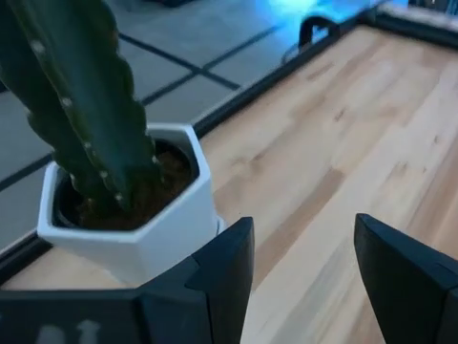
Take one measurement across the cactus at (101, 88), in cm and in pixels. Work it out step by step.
True span ≈ 4.2 cm
Endpoints: (63, 107), (130, 74)
Apparent span = √((130 − 63)² + (107 − 74)²) = 75 px
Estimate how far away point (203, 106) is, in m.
2.027
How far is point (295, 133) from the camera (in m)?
0.510
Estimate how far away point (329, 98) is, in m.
0.576
